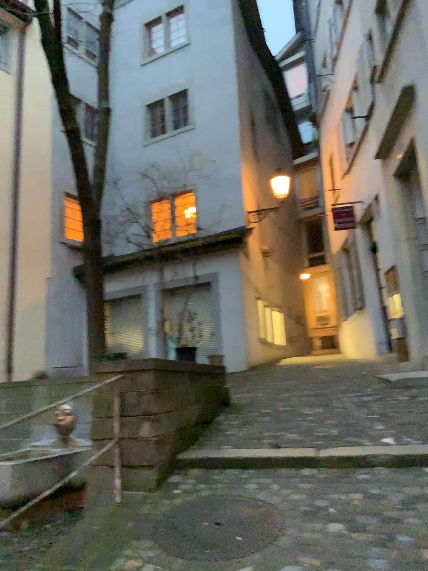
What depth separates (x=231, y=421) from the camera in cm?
444

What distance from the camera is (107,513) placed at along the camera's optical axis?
2846mm

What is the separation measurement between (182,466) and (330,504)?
118 centimetres

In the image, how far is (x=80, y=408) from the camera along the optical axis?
3.40 metres

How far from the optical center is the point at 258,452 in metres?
3.46

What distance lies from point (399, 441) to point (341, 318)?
97 cm

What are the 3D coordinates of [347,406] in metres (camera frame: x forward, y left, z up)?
(4.64, -1.32, -1.24)

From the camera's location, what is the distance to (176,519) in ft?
8.81

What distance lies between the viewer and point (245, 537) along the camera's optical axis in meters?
2.44

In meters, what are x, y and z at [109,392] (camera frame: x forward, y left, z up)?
(3.37, 0.74, -0.80)

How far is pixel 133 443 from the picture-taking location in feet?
11.2

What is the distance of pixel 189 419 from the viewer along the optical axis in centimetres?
385

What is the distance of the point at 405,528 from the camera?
2408mm

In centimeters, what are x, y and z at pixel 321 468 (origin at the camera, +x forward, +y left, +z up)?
(322, -73, -128)
